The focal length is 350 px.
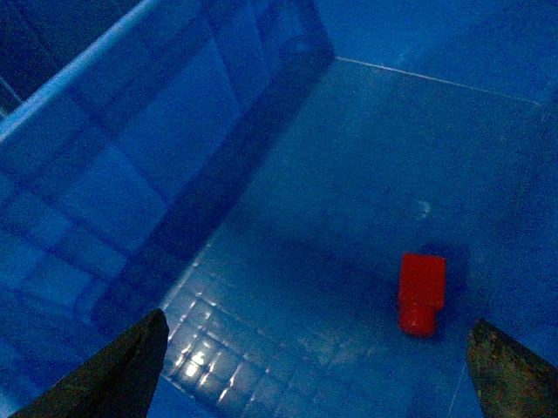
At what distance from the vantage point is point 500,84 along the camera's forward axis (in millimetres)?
368

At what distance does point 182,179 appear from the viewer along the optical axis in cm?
35.9

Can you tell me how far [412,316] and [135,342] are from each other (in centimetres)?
21.7

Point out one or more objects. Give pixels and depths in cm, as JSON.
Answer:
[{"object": "red block", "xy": [423, 292], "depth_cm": 25.7}]

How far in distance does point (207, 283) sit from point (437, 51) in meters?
0.345

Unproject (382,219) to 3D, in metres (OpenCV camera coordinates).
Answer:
(0.092, 0.002, 0.328)

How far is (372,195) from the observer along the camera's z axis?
1.124 ft

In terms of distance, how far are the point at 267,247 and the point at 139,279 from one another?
0.123 m

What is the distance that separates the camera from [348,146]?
0.375 m

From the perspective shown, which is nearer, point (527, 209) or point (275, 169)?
point (527, 209)

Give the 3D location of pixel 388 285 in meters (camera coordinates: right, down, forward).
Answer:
(0.087, 0.057, 0.292)

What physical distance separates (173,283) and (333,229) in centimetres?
15.7

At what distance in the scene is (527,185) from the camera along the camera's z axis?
1.048 ft

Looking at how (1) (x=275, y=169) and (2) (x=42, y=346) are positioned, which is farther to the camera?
(1) (x=275, y=169)

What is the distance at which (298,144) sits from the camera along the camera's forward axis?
0.388 m

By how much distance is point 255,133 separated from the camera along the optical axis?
0.406 metres

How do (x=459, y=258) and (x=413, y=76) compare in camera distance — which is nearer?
(x=459, y=258)

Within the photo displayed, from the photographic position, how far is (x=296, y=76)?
0.434 metres
